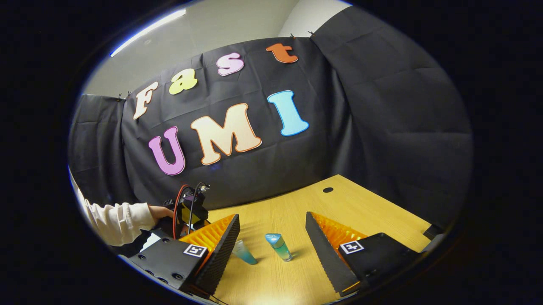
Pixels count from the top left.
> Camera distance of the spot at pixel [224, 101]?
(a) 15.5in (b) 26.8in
(b)
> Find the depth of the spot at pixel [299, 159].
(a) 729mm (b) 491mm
(a)
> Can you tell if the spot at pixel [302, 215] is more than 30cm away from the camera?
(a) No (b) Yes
(b)
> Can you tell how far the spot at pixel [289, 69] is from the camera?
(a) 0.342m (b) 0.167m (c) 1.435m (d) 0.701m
(d)
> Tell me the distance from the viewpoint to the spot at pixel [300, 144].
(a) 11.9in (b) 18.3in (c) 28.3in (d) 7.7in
(c)
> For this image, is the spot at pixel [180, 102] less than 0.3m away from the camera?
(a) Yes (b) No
(b)
